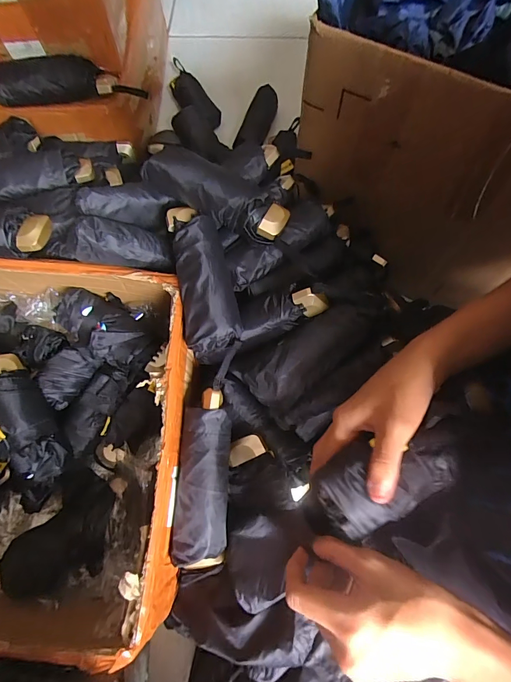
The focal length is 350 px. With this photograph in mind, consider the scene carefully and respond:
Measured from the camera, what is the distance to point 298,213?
0.438m

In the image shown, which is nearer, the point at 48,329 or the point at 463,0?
the point at 463,0

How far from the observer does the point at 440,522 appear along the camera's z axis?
32.0 centimetres

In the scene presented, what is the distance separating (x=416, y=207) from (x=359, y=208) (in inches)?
2.86

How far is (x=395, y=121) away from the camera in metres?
0.384

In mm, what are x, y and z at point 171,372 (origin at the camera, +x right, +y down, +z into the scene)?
(-90, 34, 381)

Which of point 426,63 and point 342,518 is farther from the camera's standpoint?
point 426,63

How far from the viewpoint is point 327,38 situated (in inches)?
13.78

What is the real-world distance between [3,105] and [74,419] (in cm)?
45.9

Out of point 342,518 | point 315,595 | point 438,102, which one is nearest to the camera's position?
point 315,595

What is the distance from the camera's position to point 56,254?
461mm

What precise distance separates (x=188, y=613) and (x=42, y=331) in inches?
16.31

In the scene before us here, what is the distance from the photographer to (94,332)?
18.35 inches

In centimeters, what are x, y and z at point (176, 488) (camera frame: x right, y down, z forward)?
(-8.4, 15.6, 37.3)

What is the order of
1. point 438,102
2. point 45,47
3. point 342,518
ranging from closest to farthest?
point 342,518
point 438,102
point 45,47

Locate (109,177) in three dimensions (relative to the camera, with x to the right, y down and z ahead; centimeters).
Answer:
(-22.3, -25.1, 54.1)

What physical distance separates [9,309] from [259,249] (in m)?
0.393

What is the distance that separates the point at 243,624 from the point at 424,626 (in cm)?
20.4

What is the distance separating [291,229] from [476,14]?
0.265m

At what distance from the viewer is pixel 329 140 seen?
445 millimetres

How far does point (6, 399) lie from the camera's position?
0.423 meters

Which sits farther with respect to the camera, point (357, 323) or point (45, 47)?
point (45, 47)

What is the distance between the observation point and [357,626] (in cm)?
21.9
